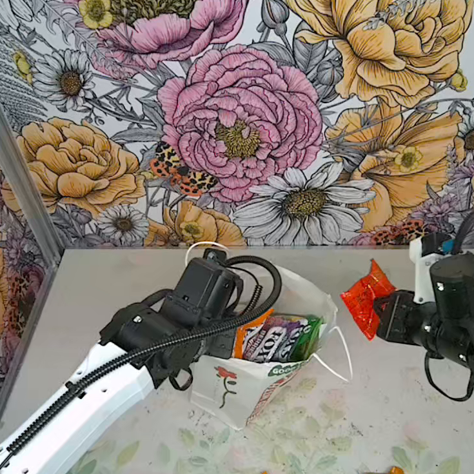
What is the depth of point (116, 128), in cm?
100.1
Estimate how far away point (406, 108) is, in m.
0.990
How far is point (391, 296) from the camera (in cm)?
61.7
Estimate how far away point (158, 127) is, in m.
1.008
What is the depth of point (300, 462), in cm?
88.9
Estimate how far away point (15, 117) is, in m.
0.982
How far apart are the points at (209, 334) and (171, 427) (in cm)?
40.2
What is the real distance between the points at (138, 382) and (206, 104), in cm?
67.2
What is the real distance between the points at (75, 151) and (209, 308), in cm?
67.0
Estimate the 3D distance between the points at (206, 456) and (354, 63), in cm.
78.2
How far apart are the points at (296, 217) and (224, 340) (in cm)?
58.5
